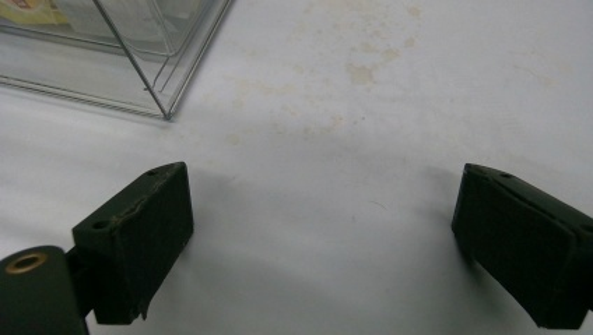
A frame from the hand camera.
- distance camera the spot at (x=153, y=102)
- ~12.1cm.
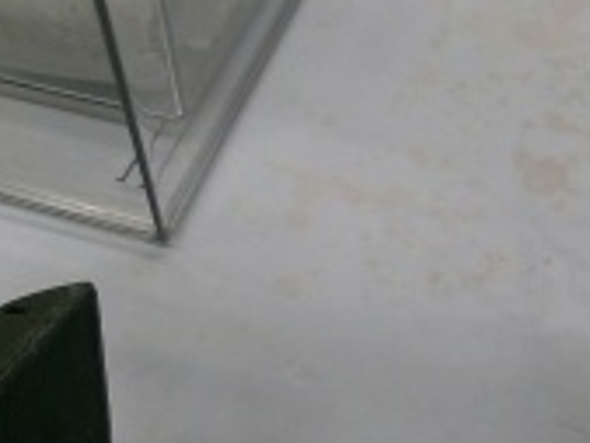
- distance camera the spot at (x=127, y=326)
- ~13.9cm.
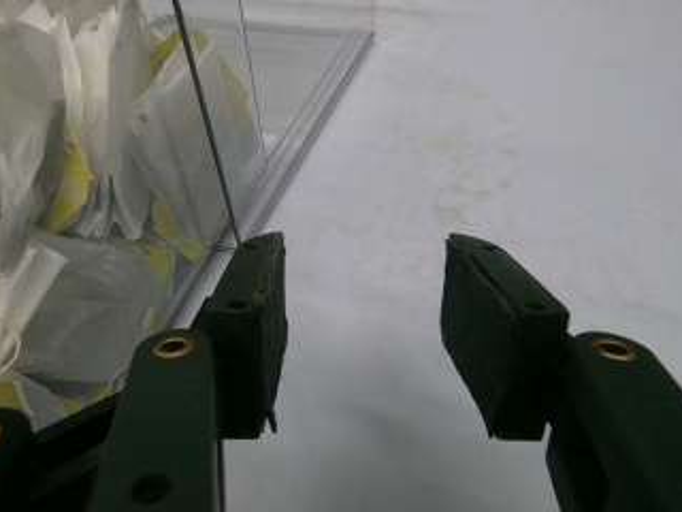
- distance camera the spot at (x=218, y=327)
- ~7.2cm.
